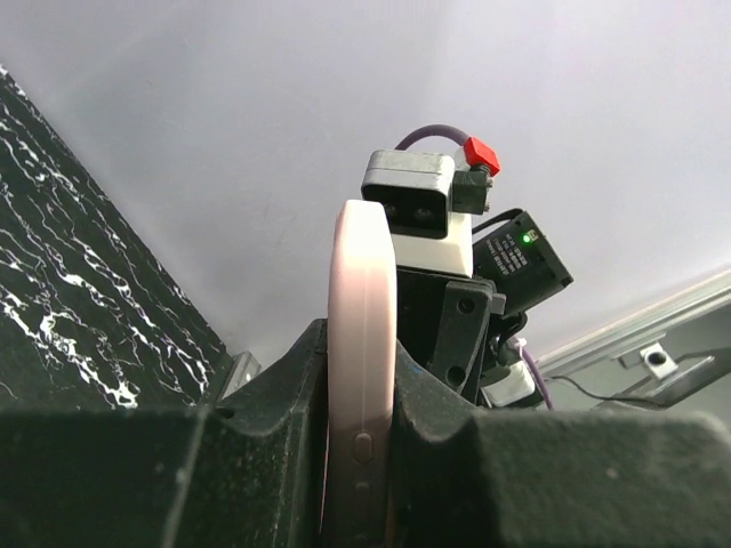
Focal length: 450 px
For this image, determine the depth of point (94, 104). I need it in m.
0.656 m or so.
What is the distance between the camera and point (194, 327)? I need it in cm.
Looks like 72.3 cm.
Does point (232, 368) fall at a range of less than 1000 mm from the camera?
yes
